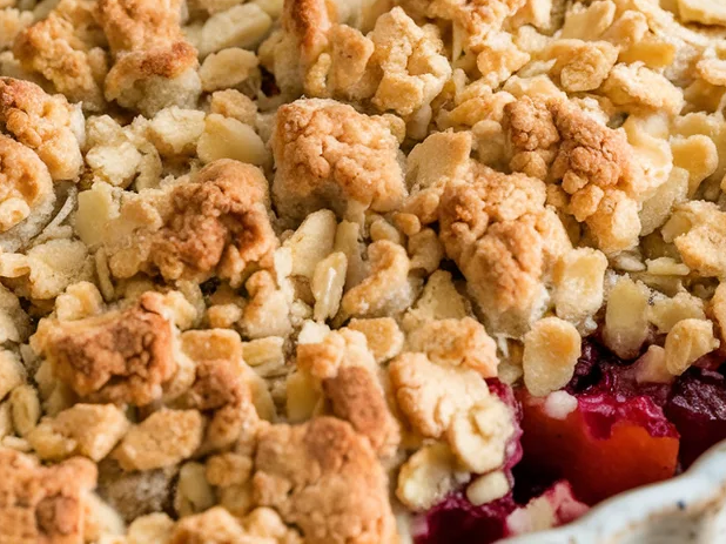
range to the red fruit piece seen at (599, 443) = 36 cm.
